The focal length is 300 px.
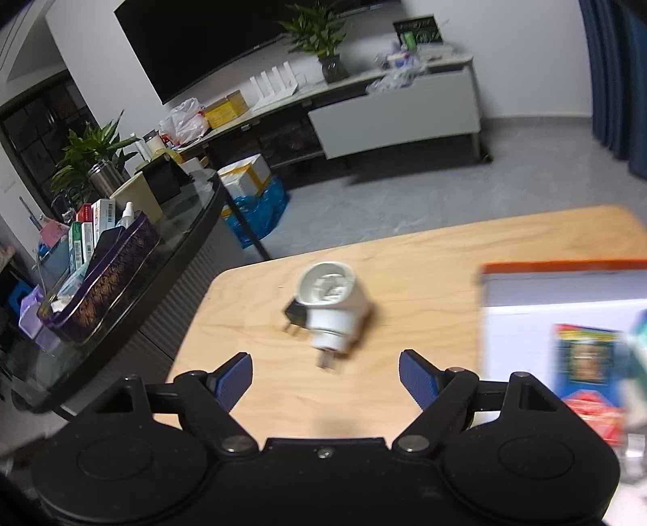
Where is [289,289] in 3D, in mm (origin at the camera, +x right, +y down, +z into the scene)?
(-38, 5, 340)

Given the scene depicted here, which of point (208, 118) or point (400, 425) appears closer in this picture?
point (400, 425)

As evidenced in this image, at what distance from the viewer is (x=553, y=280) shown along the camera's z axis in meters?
0.18

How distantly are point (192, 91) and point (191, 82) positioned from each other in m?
0.09

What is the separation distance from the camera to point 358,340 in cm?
26.0

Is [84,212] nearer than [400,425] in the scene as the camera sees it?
No

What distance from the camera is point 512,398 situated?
68mm

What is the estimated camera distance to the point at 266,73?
119.8 cm

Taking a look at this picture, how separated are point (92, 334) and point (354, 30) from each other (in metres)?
1.47

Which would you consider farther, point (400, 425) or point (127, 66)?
point (127, 66)

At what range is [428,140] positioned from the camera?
129.0cm

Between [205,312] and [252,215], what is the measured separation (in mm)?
834

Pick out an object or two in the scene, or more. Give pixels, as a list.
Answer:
- printed box (587, 365)

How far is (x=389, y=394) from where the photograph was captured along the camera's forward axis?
21.6 centimetres

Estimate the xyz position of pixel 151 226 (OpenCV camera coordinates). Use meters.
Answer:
(-0.289, -0.098, 0.446)

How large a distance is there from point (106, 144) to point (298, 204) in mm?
843

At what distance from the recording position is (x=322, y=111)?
0.94 m

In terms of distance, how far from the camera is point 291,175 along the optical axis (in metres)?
1.49
